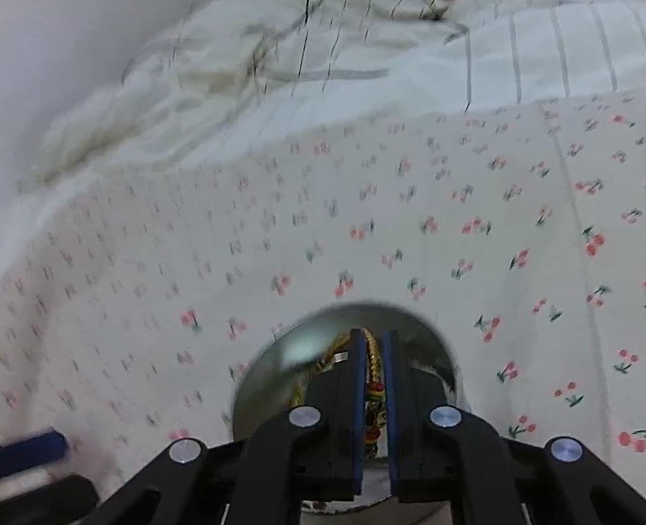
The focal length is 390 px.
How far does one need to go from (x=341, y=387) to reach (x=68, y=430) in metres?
0.29

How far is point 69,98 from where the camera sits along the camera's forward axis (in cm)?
63.5

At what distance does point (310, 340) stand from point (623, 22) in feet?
1.54

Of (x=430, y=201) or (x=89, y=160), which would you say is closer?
(x=430, y=201)

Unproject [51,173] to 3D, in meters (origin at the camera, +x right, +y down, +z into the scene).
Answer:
(-0.494, -0.149, 0.549)

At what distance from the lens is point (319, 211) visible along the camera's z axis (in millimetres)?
301

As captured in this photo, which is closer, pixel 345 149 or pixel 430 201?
pixel 430 201

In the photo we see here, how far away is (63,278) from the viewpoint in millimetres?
388

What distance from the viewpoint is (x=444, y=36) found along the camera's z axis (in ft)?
1.59

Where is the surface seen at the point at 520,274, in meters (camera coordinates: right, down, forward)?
(0.105, 0.007, 0.187)

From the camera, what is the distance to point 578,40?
30.1 centimetres

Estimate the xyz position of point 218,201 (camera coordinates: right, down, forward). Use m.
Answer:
(-0.115, -0.065, 0.407)

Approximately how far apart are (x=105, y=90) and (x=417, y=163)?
0.61 metres

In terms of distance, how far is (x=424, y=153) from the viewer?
30.1cm

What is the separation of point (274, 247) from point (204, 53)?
21.30 inches

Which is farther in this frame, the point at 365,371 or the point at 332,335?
the point at 332,335

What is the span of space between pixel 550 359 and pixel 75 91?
2.989 ft

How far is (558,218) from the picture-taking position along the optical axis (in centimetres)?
19.3

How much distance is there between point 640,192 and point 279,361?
23.0 centimetres

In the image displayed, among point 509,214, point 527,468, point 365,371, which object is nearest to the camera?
point 527,468

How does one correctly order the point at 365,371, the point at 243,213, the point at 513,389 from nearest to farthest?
the point at 365,371
the point at 513,389
the point at 243,213

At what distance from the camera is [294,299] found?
25.1cm

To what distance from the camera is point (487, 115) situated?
0.32 metres
